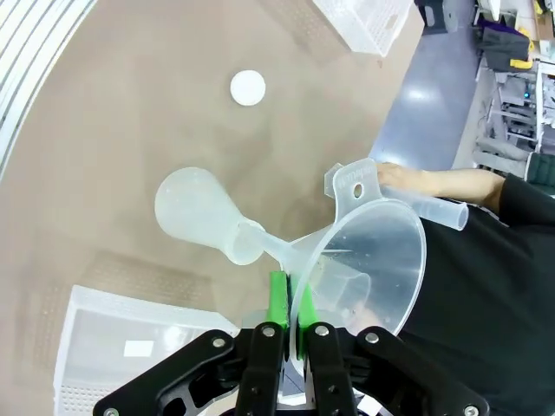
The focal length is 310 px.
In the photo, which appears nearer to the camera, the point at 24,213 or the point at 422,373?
the point at 422,373

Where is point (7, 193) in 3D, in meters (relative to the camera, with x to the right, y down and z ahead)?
(-0.327, -0.022, 0.275)

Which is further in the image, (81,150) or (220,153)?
(220,153)

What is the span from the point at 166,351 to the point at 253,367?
0.488 metres

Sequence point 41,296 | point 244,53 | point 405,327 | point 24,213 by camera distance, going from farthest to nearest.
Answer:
point 405,327, point 244,53, point 41,296, point 24,213

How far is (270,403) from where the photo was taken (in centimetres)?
7.1

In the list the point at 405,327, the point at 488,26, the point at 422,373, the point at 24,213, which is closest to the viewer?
the point at 422,373

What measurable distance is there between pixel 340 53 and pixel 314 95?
0.358 ft

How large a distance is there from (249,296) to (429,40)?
2.785 metres

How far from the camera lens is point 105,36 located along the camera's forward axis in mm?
298

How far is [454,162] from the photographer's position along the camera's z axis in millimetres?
3297

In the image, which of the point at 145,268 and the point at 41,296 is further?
the point at 145,268

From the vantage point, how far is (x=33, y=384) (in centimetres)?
33.3

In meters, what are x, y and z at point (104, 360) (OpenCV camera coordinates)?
(-0.284, 0.241, 0.415)

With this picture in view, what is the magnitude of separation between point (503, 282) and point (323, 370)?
507 millimetres

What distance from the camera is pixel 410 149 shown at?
8.266 ft

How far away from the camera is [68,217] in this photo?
33.7cm

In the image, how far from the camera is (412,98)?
92.41 inches

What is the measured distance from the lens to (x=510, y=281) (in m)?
0.418

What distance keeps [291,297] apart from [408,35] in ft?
2.543

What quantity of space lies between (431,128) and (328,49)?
8.556 ft

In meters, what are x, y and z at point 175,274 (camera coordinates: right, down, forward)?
(-0.161, 0.097, 0.463)

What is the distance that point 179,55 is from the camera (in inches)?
14.45
